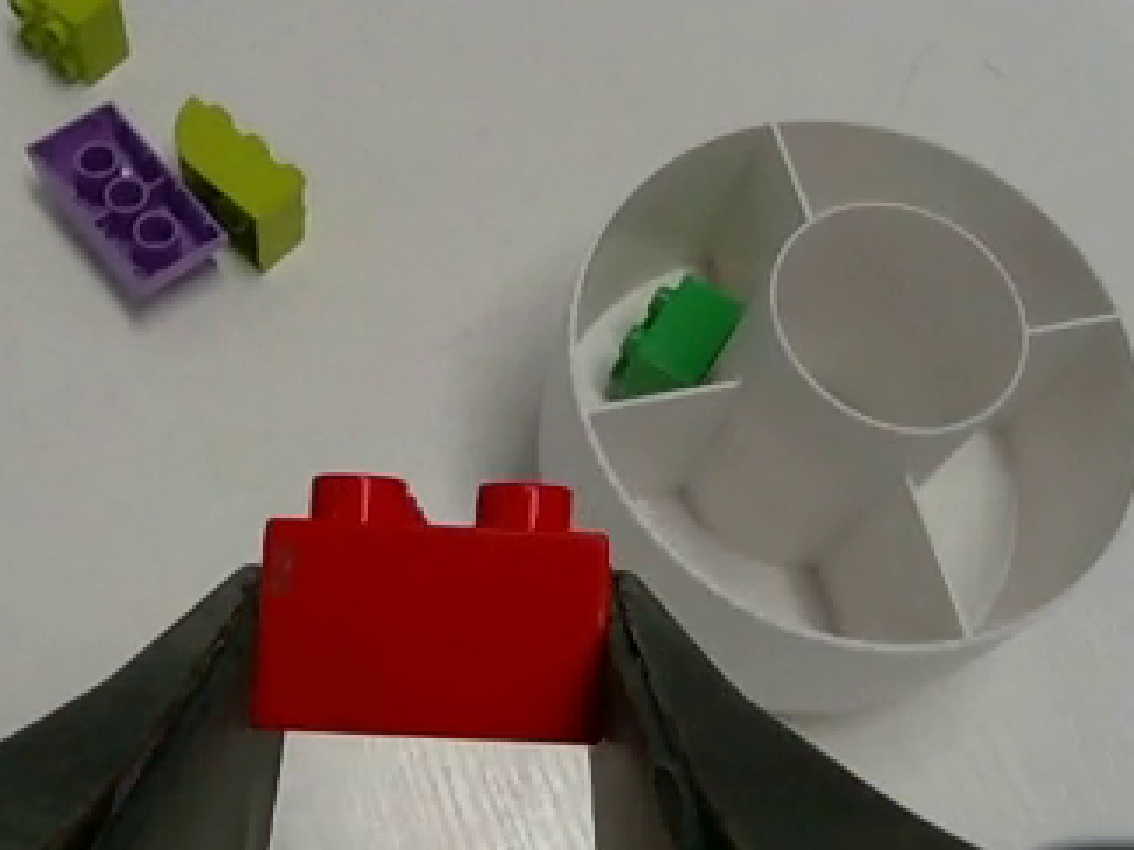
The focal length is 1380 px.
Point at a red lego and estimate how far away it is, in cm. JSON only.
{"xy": [407, 624], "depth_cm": 12.5}
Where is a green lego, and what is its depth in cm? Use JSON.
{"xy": [64, 8], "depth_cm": 43.7}
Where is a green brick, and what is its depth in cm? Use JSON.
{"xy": [673, 351], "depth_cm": 37.3}
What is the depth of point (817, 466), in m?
0.330
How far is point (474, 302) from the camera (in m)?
0.445
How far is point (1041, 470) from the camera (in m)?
0.374
